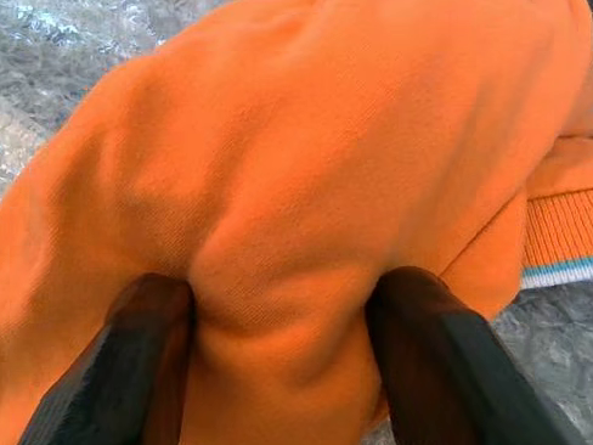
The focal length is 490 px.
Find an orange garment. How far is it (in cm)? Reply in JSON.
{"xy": [320, 140], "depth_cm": 7.9}
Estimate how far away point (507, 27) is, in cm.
9.4
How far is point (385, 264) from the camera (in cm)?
8.6
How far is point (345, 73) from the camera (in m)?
0.082
